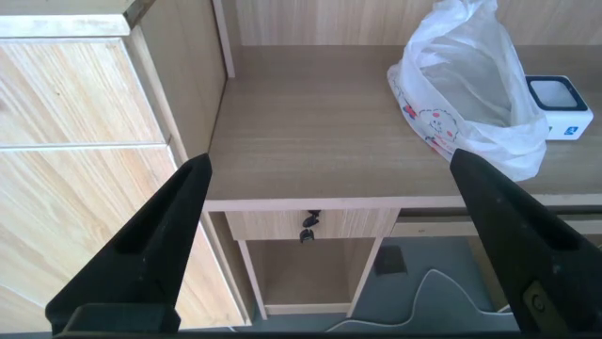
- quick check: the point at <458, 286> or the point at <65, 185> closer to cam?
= point at <65, 185>
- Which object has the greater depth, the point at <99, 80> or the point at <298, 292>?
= point at <298, 292>
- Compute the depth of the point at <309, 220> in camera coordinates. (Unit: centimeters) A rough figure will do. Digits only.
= 50
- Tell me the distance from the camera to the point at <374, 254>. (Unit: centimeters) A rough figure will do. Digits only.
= 67
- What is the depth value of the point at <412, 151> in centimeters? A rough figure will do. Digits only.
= 52
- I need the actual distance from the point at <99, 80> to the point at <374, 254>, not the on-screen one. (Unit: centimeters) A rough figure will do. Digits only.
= 58
